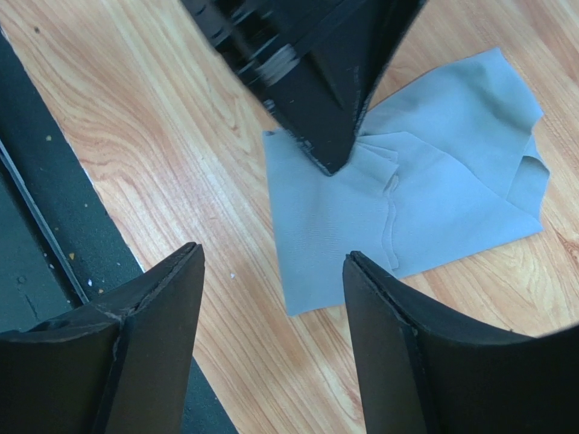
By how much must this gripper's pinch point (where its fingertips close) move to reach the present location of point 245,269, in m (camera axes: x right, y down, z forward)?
(-0.017, 0.011, 0.054)

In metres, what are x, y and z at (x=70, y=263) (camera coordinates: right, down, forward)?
(-0.123, 0.026, 0.213)

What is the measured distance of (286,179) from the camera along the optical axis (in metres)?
0.21

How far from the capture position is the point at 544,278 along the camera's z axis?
21.2 cm

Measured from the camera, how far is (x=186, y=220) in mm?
204

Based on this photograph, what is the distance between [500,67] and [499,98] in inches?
0.71

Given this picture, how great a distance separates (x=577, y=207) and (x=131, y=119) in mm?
249

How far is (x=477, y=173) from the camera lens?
0.22 meters

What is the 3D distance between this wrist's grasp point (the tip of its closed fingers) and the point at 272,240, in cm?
5.6

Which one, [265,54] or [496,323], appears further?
[496,323]

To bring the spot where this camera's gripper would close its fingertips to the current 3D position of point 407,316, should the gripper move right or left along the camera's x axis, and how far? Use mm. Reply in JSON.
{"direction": "right", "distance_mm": 32}

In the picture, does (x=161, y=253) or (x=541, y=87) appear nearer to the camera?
(x=161, y=253)

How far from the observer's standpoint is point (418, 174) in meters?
0.21

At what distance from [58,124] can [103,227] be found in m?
0.06

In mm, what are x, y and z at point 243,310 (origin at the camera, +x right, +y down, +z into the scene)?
(-24, 49, 201)

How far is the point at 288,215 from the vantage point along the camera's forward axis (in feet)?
0.68

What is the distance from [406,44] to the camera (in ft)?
0.73

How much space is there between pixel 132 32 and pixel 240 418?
0.21 meters

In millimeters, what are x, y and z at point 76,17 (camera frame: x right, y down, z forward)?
(-119, -112, 211)

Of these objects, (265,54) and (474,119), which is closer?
(265,54)

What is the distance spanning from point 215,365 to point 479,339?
0.520 ft

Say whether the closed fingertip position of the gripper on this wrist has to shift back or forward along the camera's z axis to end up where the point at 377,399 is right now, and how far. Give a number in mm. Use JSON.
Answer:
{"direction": "back", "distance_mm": 49}

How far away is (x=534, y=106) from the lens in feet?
0.73

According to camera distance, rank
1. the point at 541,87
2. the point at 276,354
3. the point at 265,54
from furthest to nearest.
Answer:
1. the point at 541,87
2. the point at 276,354
3. the point at 265,54

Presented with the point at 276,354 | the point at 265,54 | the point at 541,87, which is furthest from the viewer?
the point at 541,87

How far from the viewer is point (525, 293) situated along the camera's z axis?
0.21 meters

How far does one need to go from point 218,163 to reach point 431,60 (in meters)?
0.13
